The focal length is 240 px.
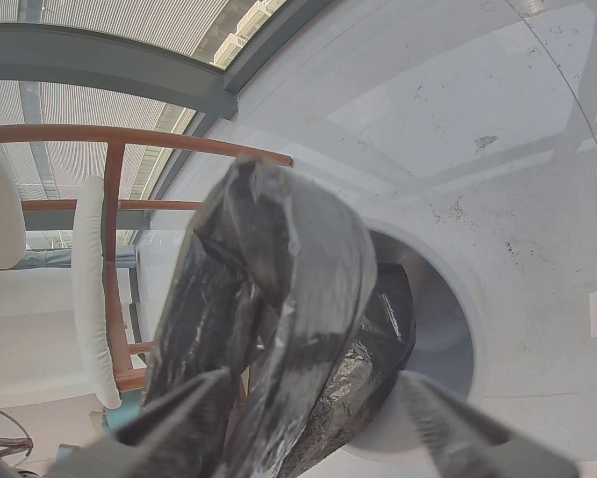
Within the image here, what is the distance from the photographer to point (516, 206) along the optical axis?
0.861 ft

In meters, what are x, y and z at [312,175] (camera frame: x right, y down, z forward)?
(0.031, -0.145, 0.547)

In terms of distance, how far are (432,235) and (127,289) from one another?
114.38 inches

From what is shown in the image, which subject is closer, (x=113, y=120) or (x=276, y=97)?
(x=276, y=97)

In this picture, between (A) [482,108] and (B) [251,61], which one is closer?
(A) [482,108]

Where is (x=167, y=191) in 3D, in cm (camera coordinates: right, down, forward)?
(-80.9, -29.9, 139.7)

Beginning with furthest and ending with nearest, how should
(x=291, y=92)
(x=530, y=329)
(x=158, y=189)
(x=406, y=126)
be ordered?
(x=158, y=189) > (x=291, y=92) > (x=406, y=126) > (x=530, y=329)

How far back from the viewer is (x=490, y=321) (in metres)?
0.283

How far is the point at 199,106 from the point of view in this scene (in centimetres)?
73.2

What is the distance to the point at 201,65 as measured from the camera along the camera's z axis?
71.8 cm

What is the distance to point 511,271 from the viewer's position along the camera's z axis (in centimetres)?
26.7

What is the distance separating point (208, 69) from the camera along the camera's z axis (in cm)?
74.0

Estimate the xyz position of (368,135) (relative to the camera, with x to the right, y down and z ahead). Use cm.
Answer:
(13.3, -20.3, 44.1)

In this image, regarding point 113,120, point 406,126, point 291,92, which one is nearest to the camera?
point 406,126

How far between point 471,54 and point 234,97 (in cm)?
74.5

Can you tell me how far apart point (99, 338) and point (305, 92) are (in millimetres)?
642

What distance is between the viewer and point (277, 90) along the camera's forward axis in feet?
2.115

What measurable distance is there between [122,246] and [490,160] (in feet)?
9.506

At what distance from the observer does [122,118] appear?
33.82 inches

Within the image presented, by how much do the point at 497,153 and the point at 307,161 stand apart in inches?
15.43

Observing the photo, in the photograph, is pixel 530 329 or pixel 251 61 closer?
pixel 530 329

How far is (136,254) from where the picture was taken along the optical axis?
230.3 centimetres

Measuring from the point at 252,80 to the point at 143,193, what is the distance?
1.208m
